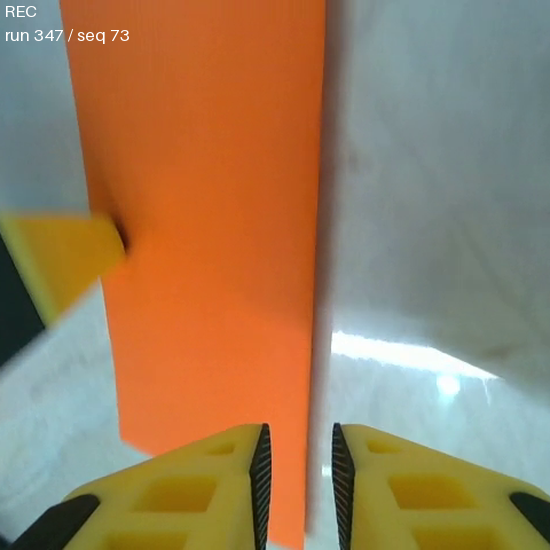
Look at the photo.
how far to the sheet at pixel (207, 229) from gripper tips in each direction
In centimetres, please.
2.7 centimeters left / 2.6 centimeters up / 5.9 centimeters forward
